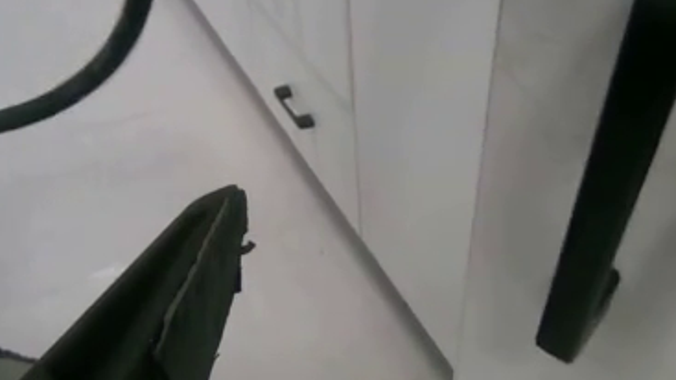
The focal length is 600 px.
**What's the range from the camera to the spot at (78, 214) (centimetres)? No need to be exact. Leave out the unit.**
106

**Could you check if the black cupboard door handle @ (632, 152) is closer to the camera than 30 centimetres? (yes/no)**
Yes

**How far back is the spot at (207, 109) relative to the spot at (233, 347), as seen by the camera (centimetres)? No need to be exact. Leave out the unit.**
41

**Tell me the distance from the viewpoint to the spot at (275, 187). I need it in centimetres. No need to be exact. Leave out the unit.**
106

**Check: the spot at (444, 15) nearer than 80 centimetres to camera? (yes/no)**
Yes

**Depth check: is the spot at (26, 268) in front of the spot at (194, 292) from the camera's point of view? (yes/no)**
No

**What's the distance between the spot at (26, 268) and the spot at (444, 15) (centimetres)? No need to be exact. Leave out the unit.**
81

